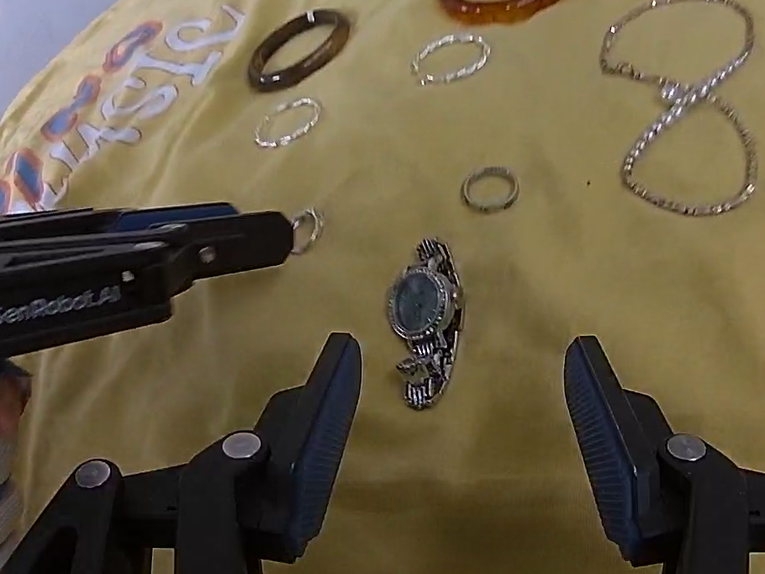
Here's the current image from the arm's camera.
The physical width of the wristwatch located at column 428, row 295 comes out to 2.4 cm.
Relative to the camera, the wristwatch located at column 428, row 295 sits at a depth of 16.9 cm.
